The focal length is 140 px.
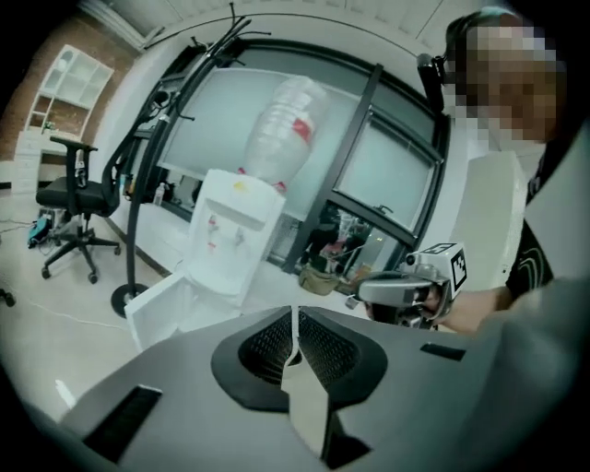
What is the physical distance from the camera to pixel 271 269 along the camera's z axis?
98.9 cm

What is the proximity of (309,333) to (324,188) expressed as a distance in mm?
967

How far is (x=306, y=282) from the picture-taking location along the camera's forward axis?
2.959 feet

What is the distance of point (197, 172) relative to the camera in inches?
41.73

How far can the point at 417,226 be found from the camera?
996 millimetres

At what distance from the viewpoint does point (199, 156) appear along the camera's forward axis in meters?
1.031

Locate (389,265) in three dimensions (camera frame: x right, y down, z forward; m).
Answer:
(0.927, 0.278, 1.198)

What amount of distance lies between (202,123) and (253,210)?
136.6 cm

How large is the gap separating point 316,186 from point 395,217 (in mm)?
718

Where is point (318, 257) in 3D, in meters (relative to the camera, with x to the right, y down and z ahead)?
(0.216, 0.191, 1.250)

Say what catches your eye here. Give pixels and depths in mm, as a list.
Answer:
- upturned bottle (281,130): 419 mm

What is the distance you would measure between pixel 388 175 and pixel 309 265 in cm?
98.9

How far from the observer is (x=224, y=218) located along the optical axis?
0.445m

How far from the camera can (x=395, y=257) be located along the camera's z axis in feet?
3.760

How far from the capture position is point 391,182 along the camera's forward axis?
0.987 m

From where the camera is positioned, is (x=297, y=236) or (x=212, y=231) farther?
(x=297, y=236)

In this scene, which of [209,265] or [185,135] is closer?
[209,265]

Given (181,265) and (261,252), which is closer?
(261,252)
